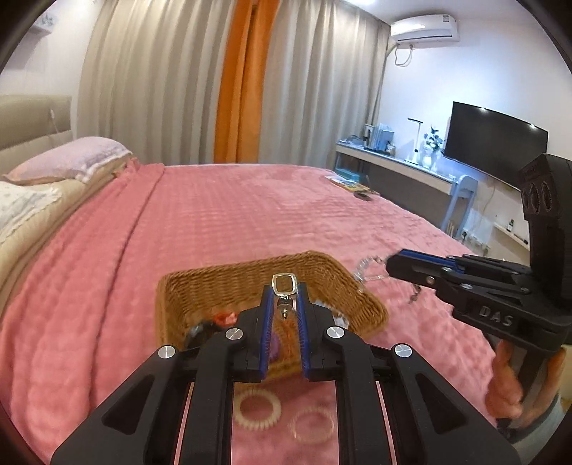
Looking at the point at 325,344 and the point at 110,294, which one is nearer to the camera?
the point at 325,344

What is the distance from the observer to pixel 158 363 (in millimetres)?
58

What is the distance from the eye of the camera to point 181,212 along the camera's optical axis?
0.60 meters

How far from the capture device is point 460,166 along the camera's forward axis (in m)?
1.37

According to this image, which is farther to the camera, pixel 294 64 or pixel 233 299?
pixel 294 64

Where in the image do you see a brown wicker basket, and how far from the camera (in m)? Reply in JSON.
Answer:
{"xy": [228, 286], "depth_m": 0.325}

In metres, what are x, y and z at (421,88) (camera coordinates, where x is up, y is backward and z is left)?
(1.498, -1.516, -1.367)

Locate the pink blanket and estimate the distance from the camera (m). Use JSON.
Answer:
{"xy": [214, 221], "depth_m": 0.579}

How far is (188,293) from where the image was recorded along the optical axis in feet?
0.98

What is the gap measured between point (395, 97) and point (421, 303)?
2.41 m

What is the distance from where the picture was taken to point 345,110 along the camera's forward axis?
6.570 feet

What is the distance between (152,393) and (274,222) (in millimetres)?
572

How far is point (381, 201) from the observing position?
3.268 ft

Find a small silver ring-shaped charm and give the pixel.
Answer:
(284, 285)

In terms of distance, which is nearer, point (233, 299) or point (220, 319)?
point (220, 319)

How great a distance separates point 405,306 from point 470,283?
1.036 ft

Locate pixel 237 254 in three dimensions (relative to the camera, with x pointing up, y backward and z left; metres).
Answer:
(-0.035, -0.451, 0.100)

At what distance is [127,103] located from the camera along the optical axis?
4.048 feet

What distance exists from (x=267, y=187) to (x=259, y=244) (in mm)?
476

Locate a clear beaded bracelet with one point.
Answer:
[312,425]

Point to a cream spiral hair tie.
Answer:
(255, 409)

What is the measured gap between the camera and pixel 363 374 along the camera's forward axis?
0.185ft
